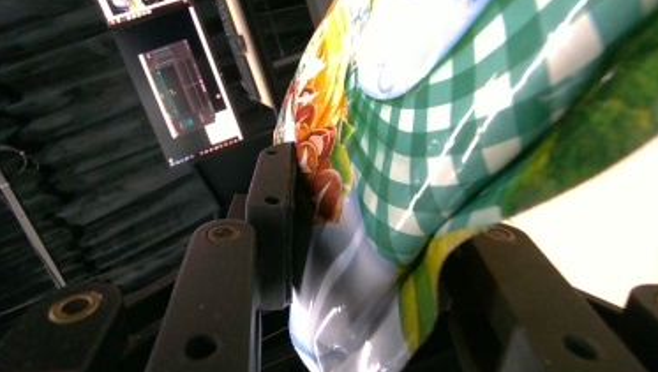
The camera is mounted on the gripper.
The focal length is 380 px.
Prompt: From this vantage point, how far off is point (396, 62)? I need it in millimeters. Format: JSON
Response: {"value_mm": 72}

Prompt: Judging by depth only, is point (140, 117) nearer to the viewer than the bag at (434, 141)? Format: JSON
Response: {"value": false}

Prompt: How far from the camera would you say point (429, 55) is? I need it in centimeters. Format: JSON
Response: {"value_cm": 6.4}

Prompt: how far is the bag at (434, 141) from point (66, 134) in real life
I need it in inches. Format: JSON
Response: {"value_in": 89.8}

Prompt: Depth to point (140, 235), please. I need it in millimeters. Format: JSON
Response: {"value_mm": 2105}

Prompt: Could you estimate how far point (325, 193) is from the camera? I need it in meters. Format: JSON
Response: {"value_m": 0.092}

